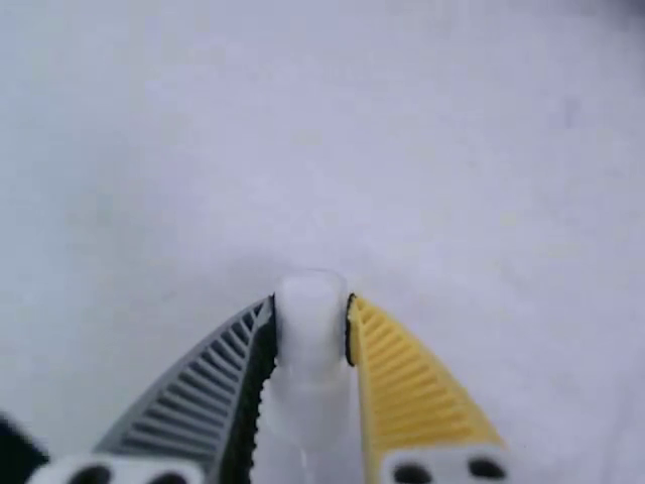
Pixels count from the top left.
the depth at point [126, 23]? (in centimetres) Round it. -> 14 centimetres
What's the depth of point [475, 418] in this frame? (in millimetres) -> 88 millimetres
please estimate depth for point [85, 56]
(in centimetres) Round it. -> 15 centimetres
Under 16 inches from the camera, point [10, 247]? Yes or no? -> yes
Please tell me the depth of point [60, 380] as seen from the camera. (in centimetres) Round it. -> 19 centimetres
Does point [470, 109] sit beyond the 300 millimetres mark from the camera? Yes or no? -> no
